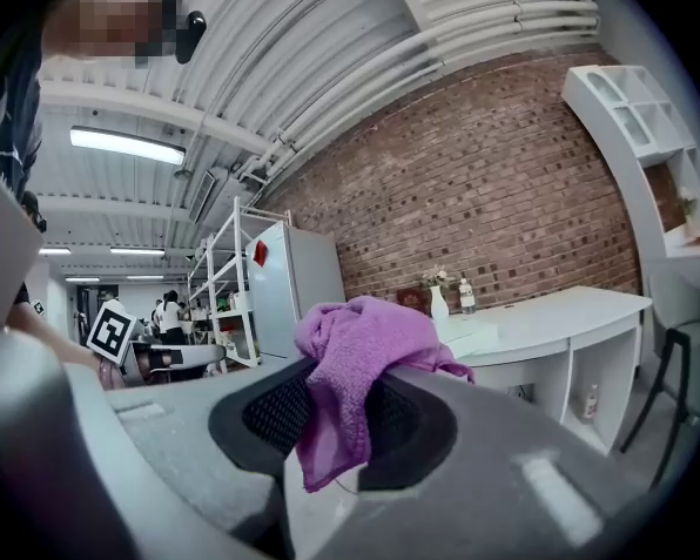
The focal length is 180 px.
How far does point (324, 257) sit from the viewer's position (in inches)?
51.51

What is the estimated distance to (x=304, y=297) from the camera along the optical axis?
3.480ft

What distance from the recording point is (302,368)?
0.088 metres

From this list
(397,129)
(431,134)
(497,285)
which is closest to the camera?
(497,285)

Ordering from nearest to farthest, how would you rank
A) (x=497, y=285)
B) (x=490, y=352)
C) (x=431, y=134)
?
1. (x=490, y=352)
2. (x=497, y=285)
3. (x=431, y=134)

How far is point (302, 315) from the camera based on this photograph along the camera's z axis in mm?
1018

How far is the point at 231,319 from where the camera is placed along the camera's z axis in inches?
76.07

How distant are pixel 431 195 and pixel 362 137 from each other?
2.847 ft

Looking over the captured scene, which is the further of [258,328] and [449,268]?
[258,328]

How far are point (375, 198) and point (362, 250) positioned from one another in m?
0.425

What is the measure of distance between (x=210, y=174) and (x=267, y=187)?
0.790 m

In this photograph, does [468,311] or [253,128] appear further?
[253,128]

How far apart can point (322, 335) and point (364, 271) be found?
130.6cm

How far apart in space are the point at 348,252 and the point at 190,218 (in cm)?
275.5

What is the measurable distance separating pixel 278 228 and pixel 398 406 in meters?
1.113

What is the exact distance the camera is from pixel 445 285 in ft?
3.327

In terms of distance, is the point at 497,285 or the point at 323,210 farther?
the point at 323,210

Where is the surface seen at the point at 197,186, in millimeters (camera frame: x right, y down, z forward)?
(-2195, -1356, 1848)

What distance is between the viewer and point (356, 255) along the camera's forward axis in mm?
1431

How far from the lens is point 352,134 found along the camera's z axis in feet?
4.527

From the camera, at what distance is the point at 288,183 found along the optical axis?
1.897 metres

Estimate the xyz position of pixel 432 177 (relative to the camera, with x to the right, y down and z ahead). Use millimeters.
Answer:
(584, -698, 1068)

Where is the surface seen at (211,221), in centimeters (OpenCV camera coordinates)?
(-226.9, -95.7, 234.6)
